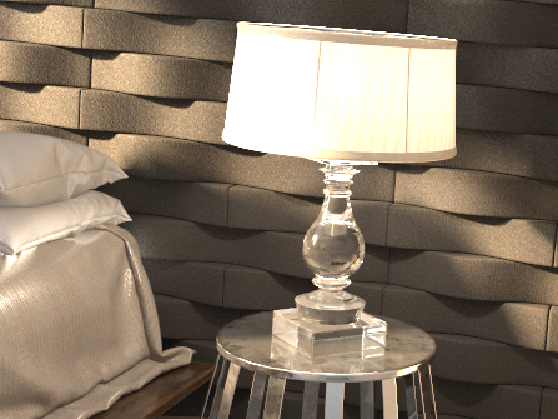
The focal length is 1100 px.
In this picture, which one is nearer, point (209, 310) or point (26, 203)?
point (26, 203)

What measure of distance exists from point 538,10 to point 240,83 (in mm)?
756

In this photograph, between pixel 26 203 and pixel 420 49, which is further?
pixel 26 203

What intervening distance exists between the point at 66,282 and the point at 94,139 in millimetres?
534

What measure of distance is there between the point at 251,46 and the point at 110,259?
2.58 feet

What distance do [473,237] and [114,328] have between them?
84 centimetres

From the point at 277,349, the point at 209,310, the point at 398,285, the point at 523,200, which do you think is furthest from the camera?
the point at 209,310

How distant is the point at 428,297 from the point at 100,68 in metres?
1.00

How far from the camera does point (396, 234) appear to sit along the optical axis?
8.49 ft

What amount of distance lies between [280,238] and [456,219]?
43 cm

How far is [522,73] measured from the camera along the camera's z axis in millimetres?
2445

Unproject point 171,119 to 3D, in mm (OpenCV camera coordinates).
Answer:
(-259, -223, 2784)

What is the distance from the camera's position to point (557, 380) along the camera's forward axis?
2.54 meters

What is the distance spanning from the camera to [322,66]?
1.97 metres

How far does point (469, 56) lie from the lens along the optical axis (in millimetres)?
2495

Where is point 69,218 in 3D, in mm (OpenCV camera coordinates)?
(-460, 17, 2582)

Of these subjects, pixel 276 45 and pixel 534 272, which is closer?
pixel 276 45

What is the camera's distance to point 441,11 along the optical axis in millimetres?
2493

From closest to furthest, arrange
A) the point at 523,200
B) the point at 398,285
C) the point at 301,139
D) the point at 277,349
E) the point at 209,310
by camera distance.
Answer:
1. the point at 301,139
2. the point at 277,349
3. the point at 523,200
4. the point at 398,285
5. the point at 209,310

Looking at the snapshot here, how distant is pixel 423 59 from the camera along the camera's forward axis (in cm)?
201

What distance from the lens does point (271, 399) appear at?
212 centimetres

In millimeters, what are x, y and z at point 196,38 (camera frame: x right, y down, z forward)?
(-195, -415, 2714)

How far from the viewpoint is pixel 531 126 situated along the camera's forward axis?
2.46 metres
